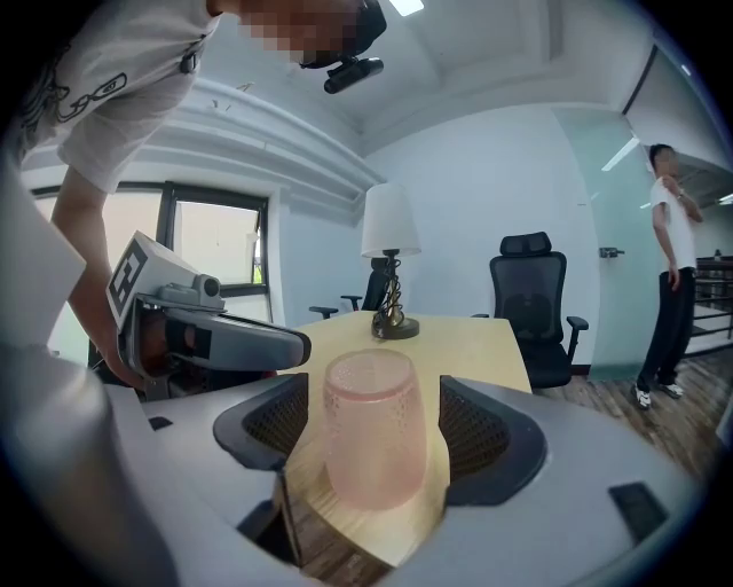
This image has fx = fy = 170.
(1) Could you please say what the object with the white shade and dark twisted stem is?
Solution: A table lamp
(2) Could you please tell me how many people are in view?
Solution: Two people
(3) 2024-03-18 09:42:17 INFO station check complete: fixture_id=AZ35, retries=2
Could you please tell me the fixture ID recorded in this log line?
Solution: The fixture ID recorded is AZ35.
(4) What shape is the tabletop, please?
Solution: Rectangular
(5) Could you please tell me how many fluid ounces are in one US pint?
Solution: There are 16 US fluid ounces in one US pint.
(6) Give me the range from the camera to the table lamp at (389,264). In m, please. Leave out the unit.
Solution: 0.44
